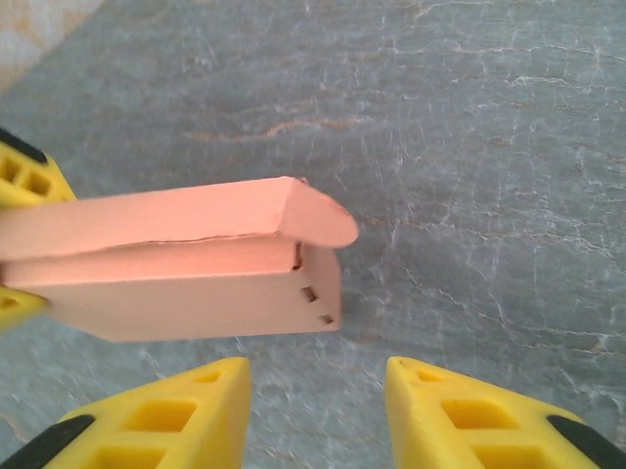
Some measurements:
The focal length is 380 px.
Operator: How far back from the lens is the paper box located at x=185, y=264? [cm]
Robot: The range from the camera to the paper box located at x=185, y=264 is 14.3 cm.
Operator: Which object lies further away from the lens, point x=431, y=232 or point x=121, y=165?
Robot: Between point x=431, y=232 and point x=121, y=165, the more distant from the lens is point x=121, y=165.
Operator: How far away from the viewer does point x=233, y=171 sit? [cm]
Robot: Looking through the camera, point x=233, y=171 is about 35.0 cm away.
